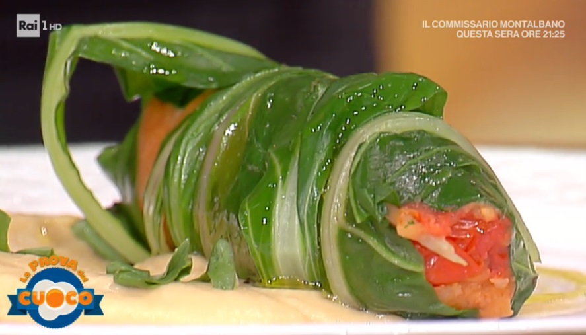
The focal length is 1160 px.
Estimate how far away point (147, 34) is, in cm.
27.3
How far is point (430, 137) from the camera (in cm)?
22.6
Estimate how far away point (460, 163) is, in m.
0.220
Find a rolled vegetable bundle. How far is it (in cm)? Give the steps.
Pixel: (295, 178)
Edges: (45, 86), (537, 261)
Span in the image = √((537 − 45)² + (261 − 86)²) = 522 px
Real span ≈ 10.5 cm
Distance = focal length × real span / span in the image = 1160 × 10.5 / 522 = 23.3 cm
